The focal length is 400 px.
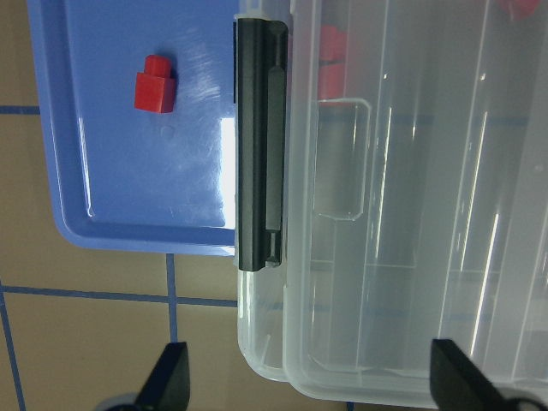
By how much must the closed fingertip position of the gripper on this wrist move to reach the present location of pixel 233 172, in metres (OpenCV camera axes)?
(-0.061, -0.097, 0.287)

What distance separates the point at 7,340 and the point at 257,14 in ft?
1.819

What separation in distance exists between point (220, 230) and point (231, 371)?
0.652 feet

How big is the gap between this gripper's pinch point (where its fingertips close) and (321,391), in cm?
16.6

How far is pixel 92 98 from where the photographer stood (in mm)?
439

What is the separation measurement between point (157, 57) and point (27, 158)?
0.206 metres

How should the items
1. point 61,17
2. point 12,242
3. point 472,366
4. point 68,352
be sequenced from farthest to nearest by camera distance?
1. point 68,352
2. point 12,242
3. point 61,17
4. point 472,366

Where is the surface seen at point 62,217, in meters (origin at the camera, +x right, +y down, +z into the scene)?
(-0.242, 0.011, 0.450)

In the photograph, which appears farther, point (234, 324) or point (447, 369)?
point (234, 324)

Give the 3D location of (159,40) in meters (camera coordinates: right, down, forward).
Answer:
(-0.123, -0.175, 0.418)

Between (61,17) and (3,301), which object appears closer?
(61,17)

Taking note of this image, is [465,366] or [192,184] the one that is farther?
[192,184]

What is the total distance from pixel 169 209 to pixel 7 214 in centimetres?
20.9

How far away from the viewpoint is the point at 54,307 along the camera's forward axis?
20.50 inches

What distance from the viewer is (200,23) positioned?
0.410 metres

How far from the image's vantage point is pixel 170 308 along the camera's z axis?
0.506 meters

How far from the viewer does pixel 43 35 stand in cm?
40.0

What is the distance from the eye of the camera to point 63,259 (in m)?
0.500

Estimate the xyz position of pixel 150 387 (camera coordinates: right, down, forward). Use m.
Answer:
(-0.036, 0.052, 0.115)

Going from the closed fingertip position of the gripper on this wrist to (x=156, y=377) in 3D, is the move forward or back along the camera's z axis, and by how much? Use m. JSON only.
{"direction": "back", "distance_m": 0.040}

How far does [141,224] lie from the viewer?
1.555 ft

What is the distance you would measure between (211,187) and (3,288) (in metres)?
0.319

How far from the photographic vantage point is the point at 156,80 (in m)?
0.399

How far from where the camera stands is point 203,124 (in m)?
0.437

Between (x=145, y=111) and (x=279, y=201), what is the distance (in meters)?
0.238

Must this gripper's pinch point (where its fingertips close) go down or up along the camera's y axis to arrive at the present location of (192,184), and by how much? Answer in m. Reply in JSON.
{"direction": "up", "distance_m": 0.083}

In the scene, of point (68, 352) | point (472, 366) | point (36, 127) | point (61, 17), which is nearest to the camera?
point (472, 366)
